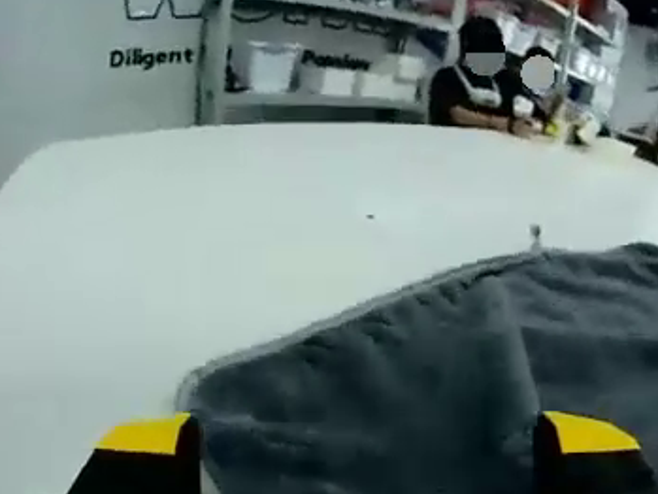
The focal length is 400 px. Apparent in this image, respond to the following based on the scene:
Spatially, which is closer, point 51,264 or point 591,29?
point 51,264

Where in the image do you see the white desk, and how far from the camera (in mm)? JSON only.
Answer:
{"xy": [187, 246], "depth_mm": 360}

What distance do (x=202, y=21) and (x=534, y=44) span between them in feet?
8.772

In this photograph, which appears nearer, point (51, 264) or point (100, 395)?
point (100, 395)

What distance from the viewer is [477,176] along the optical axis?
27.08 inches

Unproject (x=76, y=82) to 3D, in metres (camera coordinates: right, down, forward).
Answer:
(-1.546, -0.977, 1.912)

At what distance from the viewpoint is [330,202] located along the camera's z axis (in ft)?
1.613

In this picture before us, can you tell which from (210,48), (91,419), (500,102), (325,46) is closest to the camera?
(91,419)

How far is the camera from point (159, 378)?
21.3 cm

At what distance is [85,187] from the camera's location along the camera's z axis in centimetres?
48.9

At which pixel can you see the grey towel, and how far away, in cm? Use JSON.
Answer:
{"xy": [508, 378], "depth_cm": 20.2}

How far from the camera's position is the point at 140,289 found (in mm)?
291

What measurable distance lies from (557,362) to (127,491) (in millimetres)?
250

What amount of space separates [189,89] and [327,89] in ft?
2.936

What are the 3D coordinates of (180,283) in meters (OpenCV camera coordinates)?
(-0.119, 0.029, 0.303)

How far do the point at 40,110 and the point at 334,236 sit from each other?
2.394m

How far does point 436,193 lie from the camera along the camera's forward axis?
567mm

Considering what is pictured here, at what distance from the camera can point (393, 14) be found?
210.1cm

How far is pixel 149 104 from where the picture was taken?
7.364 feet
